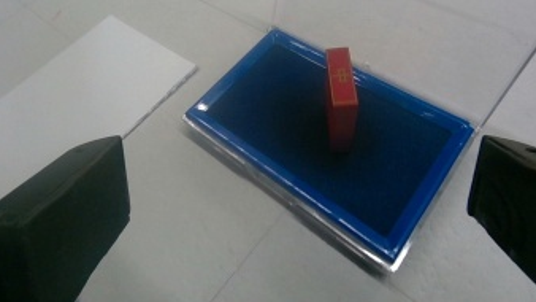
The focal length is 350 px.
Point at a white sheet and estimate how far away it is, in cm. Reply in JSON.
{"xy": [65, 102], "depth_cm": 23.9}
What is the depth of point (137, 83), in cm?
23.9
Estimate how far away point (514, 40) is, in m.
0.218
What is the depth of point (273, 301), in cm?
15.8
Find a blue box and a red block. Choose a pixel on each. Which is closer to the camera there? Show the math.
Blue box: pixel (240, 134), depth: about 18.8 cm
Red block: pixel (341, 96), depth: about 14.1 cm
Depths: 14.1 < 18.8
Closer to the camera: red block
